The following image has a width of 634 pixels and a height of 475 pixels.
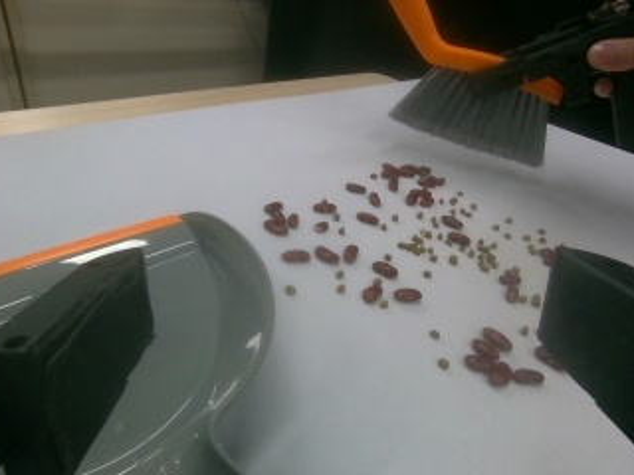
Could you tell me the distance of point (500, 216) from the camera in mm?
347

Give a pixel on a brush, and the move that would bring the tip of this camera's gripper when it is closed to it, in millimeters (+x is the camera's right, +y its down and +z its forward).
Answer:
(476, 109), offset (132, -118, 263)

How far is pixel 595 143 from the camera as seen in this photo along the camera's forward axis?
557 mm

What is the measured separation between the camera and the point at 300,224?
0.289 m

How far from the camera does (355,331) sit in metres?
0.219

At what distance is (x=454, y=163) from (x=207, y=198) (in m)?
0.247

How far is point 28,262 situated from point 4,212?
57 mm

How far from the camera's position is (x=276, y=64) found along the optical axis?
5.304ft

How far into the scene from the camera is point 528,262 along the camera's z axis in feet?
0.979

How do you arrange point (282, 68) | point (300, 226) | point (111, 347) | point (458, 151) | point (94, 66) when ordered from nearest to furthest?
point (111, 347) < point (300, 226) < point (458, 151) < point (94, 66) < point (282, 68)

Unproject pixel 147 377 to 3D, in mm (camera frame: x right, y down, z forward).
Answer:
(-70, 58, 176)

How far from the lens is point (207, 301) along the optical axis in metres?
0.215

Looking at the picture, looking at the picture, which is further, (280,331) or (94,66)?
(94,66)

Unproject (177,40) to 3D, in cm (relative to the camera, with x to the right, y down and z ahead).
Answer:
(-48.4, -68.3, 146.7)

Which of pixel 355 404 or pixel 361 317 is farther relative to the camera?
pixel 361 317

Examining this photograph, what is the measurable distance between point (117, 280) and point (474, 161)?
0.416 m

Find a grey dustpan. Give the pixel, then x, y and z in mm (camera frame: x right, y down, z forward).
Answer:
[179,287], at (-71, 26, 219)

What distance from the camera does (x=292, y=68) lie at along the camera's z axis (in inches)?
62.59

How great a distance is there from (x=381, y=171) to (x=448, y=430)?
24.1 cm
